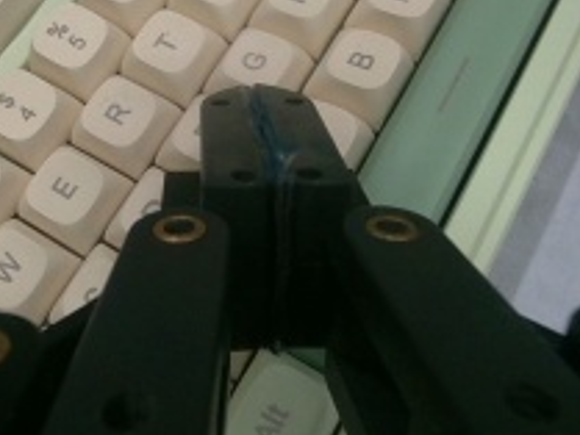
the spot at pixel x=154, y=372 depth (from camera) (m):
0.056
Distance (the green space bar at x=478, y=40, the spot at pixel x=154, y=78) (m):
0.066
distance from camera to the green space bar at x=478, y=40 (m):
0.123
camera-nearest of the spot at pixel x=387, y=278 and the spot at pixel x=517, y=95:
spot at pixel x=387, y=278
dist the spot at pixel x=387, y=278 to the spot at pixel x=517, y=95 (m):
0.073
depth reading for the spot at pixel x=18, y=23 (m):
0.129
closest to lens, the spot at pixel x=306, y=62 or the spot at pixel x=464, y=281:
spot at pixel x=464, y=281
